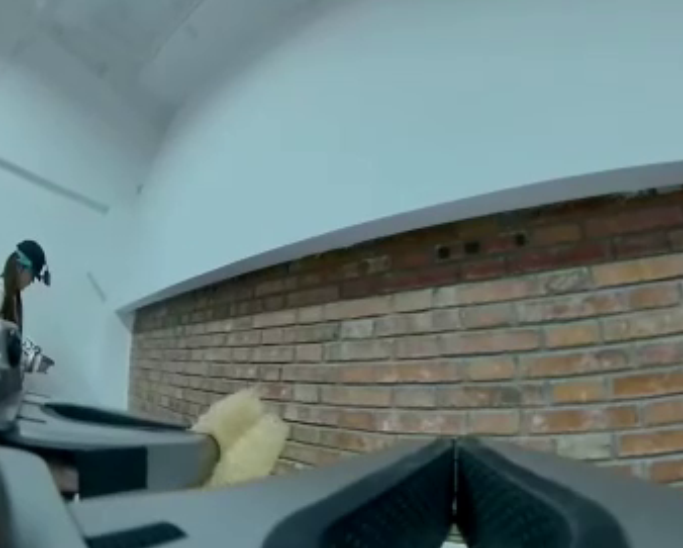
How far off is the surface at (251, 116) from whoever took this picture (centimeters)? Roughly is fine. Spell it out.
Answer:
One hundred thirty-seven centimetres
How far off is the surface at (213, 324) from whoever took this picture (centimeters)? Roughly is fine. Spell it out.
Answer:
One hundred thirty-four centimetres
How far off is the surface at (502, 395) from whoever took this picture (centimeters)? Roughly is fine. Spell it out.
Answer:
Fifty-four centimetres
